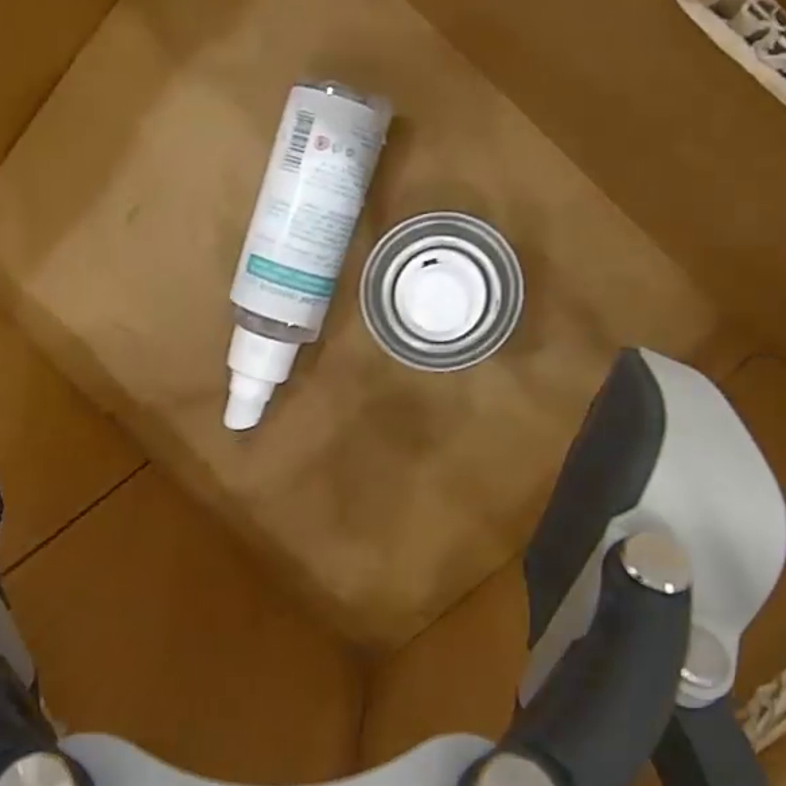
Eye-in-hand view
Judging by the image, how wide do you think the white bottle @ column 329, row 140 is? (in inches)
Approx. 1.5 inches
